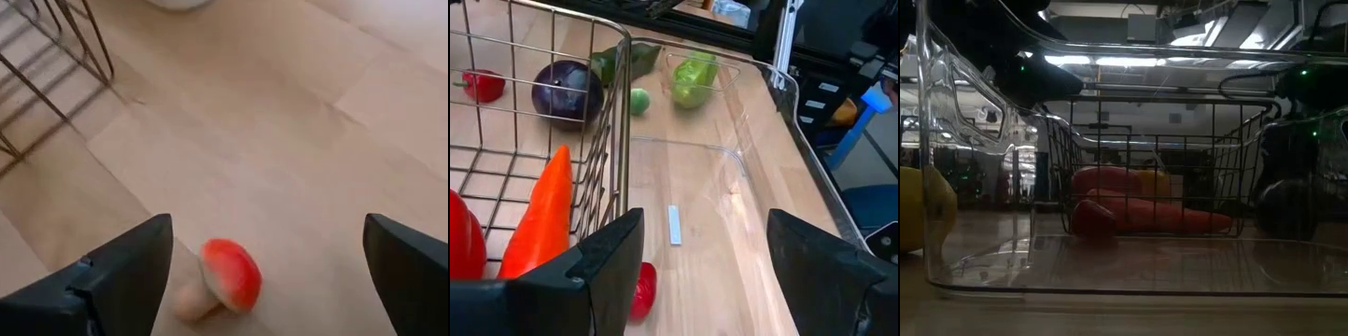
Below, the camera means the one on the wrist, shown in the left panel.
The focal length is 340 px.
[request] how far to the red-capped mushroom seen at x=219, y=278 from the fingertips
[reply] 2.6 centimetres
